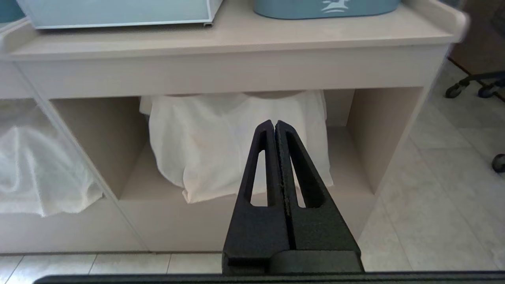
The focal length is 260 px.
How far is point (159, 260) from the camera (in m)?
1.072
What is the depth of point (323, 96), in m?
0.741
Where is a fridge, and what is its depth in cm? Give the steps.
Position in the image: (118, 12)
Edge pixels: (25, 14), (215, 14)
Apparent size = 215 − 25 = 190 px
Actual size ≈ 38.0 cm
Depth = focal length × actual size / apparent size = 260 × 38.0 / 190 = 52.0 cm
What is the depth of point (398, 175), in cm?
131.8
